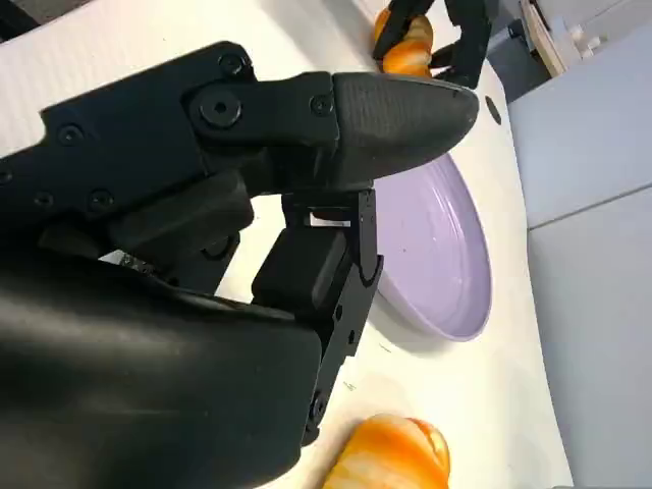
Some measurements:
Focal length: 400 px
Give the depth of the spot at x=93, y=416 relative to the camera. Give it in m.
0.048m
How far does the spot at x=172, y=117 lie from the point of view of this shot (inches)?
2.7in
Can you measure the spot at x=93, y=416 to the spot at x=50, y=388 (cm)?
0.6cm
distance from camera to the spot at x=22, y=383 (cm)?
4.4cm
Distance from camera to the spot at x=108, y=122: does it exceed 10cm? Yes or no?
no
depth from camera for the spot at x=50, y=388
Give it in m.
0.046m
